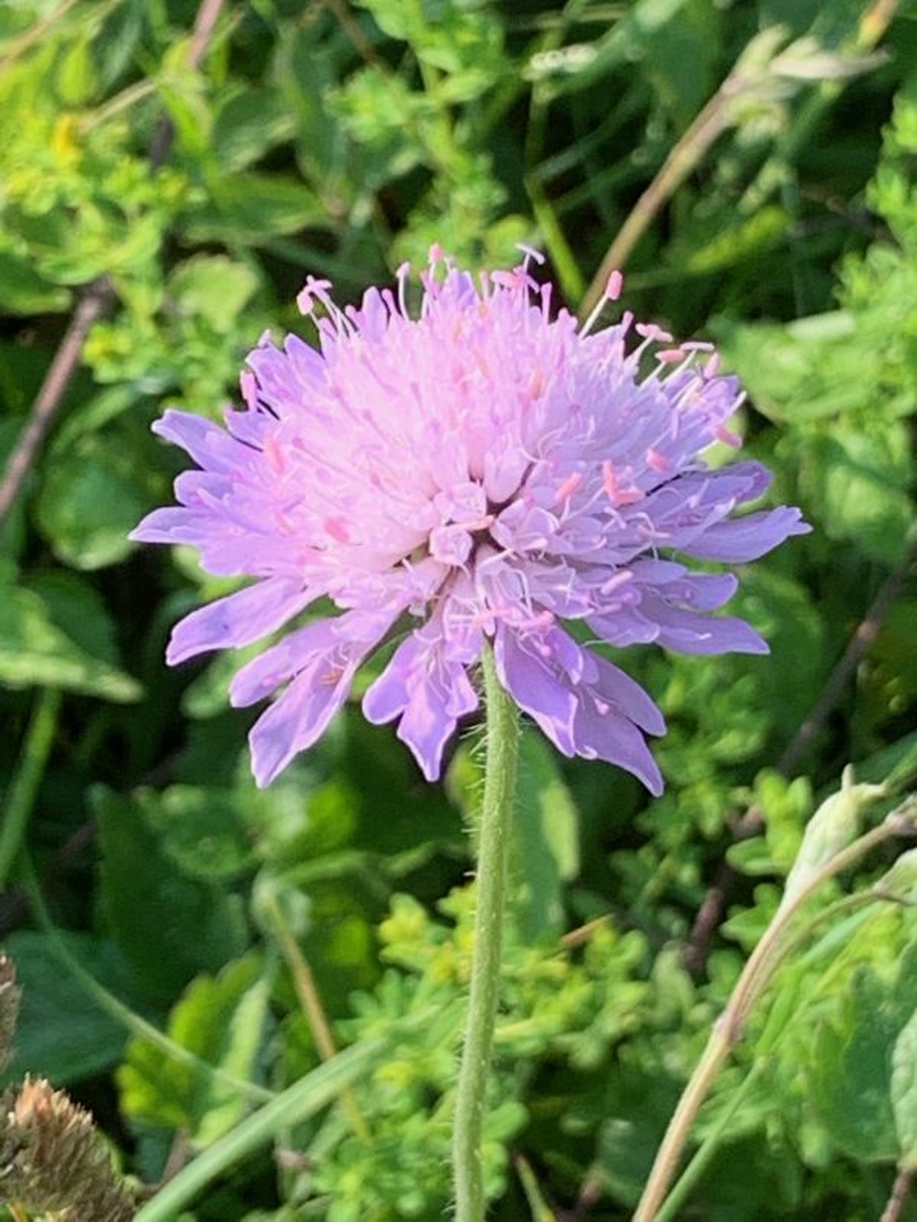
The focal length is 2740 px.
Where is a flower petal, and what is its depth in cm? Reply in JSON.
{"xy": [237, 619], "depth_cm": 14.2}
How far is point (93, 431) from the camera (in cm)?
19.9
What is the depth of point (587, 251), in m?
0.220
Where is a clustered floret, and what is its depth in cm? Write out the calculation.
Pixel: (468, 514)
Edges: (133, 536), (793, 509)
Span in pixels = √((793 − 133)² + (536 − 509)²) = 661 px
Actual span ≈ 3.4 cm
Depth = focal length × actual span ÷ span in pixels = 2740 × 3.4 ÷ 661 = 14.1 cm
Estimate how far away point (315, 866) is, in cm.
18.2
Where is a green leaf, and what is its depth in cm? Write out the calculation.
Pixel: (159, 903)
Edges: (90, 790), (202, 970)
Span in pixels = √((202 − 90)² + (970 − 790)²) = 212 px
Actual span ≈ 1.5 cm
Depth = focal length × actual span ÷ span in pixels = 2740 × 1.5 ÷ 212 = 19.4 cm
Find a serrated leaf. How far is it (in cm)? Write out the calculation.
Pixel: (213, 1040)
Edges: (158, 1123), (257, 960)
Span in pixels = √((257 − 158)² + (1123 − 960)²) = 191 px
Actual span ≈ 1.2 cm
Depth = focal length × actual span ÷ span in pixels = 2740 × 1.2 ÷ 191 = 17.2 cm
